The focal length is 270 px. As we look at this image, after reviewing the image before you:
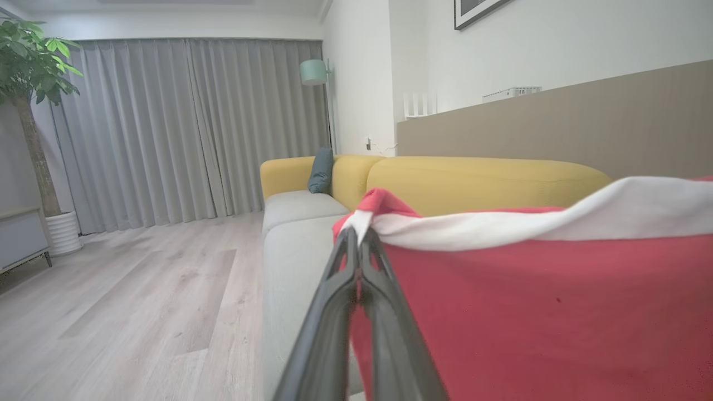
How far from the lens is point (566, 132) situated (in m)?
0.798

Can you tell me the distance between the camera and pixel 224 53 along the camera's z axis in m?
3.167

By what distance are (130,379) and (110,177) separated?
3.079 metres

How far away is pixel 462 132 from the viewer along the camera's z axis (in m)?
1.240

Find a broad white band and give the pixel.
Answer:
(501, 228)

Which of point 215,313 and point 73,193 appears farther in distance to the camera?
point 73,193

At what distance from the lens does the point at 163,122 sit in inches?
122.02

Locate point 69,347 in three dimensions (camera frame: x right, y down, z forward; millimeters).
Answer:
(-1262, 592, 1118)

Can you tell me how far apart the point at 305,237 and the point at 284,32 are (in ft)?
10.377

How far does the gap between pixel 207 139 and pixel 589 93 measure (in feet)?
11.798

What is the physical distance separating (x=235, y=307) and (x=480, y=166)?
4.235 ft

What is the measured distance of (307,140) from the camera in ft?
12.011

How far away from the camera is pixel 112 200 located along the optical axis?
10.129 ft

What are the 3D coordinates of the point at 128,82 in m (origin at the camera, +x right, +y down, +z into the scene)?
(-2.536, -1.453, 2.912)

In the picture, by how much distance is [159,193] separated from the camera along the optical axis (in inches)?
127.44

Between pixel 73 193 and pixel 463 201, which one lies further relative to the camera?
pixel 73 193

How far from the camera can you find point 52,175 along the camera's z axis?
8.802 feet

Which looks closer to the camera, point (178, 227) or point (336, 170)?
point (336, 170)
